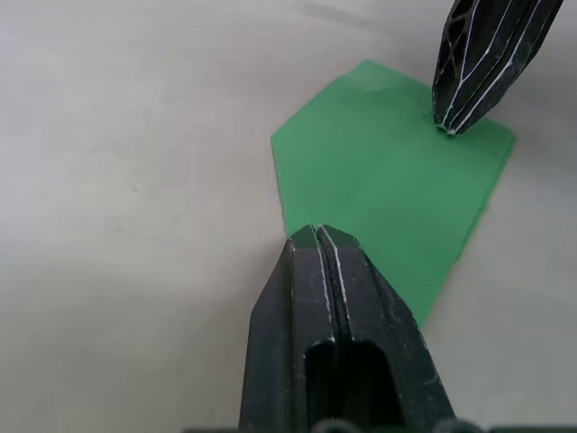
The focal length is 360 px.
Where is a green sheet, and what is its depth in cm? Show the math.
Position in the image: (367, 167)
Edge pixels: (280, 128), (471, 230)
Size in pixels = sqrt((471 - 280)^2 + (230 - 128)^2) = 217 px
Real size: about 7.6 cm
Depth = focal length * real size / size in pixels = 360 * 7.6 / 217 = 12.6 cm
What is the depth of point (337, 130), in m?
0.137
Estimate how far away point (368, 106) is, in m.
0.148
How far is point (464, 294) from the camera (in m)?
0.102
